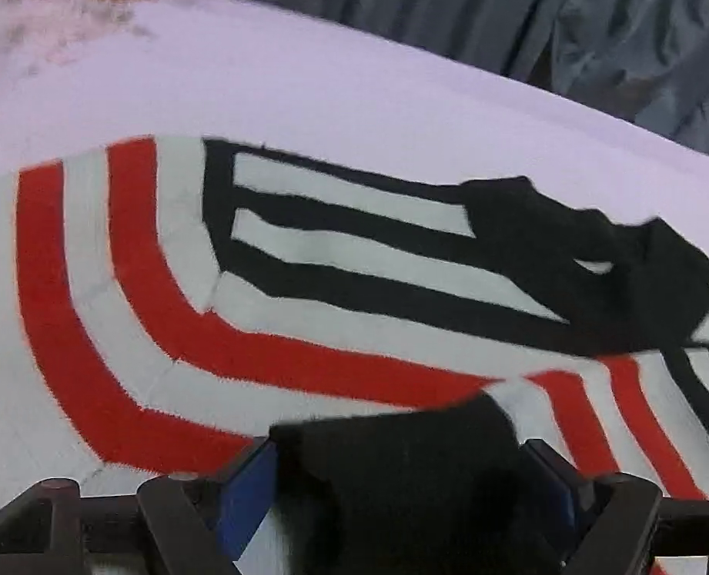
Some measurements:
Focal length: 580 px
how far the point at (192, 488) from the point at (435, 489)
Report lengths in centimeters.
6.9 centimeters
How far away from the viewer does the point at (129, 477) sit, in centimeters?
13.6 centimeters
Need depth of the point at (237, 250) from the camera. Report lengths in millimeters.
208 millimeters
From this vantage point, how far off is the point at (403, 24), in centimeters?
134.2 centimeters
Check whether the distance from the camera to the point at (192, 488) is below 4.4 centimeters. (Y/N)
N
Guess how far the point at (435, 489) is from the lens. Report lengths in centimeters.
14.1 centimeters
